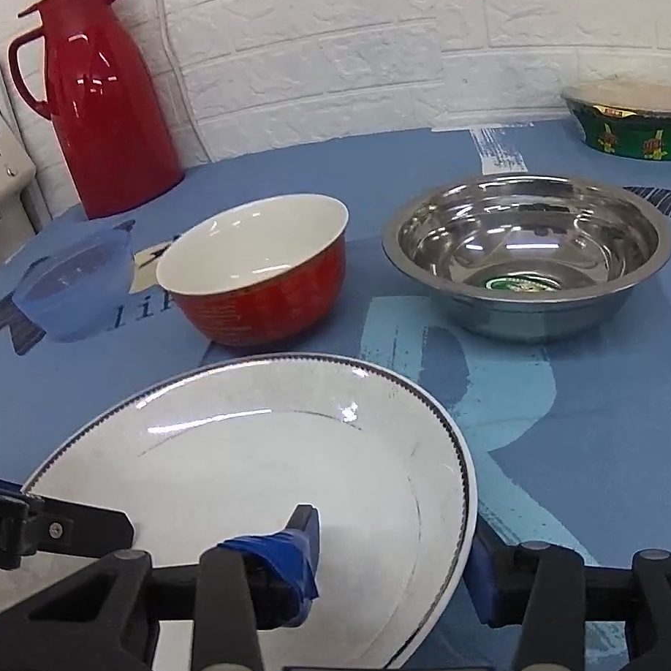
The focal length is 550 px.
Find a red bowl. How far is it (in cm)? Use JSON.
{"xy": [253, 297], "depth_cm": 24.3}
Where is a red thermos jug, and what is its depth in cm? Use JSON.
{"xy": [102, 110], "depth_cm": 49.7}
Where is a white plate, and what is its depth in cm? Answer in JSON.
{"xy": [212, 456], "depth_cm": 19.3}
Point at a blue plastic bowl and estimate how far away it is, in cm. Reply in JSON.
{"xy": [74, 294], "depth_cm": 31.0}
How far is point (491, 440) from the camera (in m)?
0.217
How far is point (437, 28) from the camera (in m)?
0.507
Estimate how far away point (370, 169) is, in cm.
49.1
